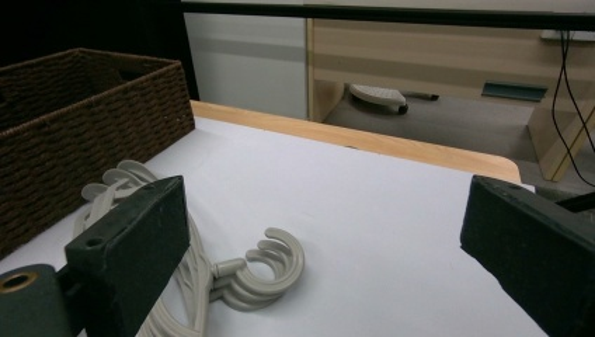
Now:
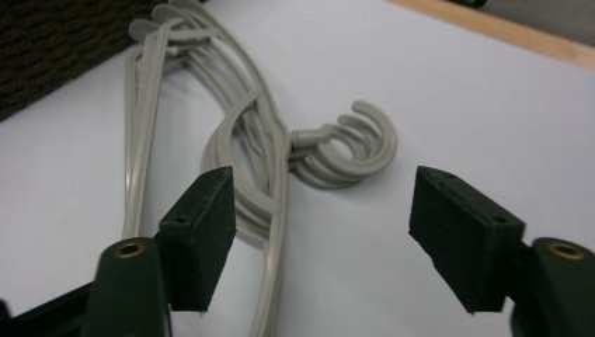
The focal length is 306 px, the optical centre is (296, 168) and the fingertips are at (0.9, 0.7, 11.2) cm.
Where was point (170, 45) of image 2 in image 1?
[116, 202]
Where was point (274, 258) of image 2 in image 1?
out of view
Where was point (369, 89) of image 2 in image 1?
[288, 212]
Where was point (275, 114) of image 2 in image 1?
[200, 250]
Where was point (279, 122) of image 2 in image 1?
[203, 257]
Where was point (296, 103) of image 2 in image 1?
[226, 235]
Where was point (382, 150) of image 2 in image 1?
[292, 267]
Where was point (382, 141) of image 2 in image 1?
[292, 259]
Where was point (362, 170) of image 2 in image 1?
[276, 288]
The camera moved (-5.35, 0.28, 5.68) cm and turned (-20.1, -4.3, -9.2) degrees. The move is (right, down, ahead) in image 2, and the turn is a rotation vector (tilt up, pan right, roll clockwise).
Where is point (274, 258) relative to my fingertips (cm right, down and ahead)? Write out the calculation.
Same point in image 1: out of view, so can't triangulate
Depth by eye: about 19.0 cm
Right of the camera = (x - centre x) * depth / focal length = (274 - 296) * 19.0 / 306 = -1.4 cm
Down from the camera = (y - centre y) * depth / focal length = (258 - 168) * 19.0 / 306 = 5.6 cm
Offset = (right, down, depth) - fingertips = (-1.4, 5.6, 19.0) - (0.9, 0.7, 11.2) = (-2.3, 4.9, 7.8) cm
Between the fingers? no
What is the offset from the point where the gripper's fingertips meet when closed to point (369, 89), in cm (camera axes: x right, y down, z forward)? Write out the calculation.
Same point in image 1: (288, 212)
Lens distortion: small
With the camera's turn undone = (288, 212) rotated by (20.1, 4.3, 9.2) degrees = (313, 104)
Disparity in x = 313 - 369 = -56 px
Pixels from centre = 313 - 296 = 17 px
Depth = (focal length * move right - pixels from centre * move ahead) / disparity = (306 * (-5.35) - 17 * 5.68) / (-56) = (-1637.1 - 96.56) / (-56) = -1733.66 / (-56) = 31.0 cm
Right of the camera = (x - centre x) * depth / focal length = (369 - 296) * 31.0 / 306 = 7.4 cm
Down from the camera = (y - centre y) * depth / focal length = (89 - 168) * 31.0 / 306 = -8.0 cm
Offset = (right, down, depth) - fingertips = (7.4, -8.0, 31.0) - (0.9, 0.7, 11.2) = (6.5, -8.7, 19.8) cm
Between the fingers? no
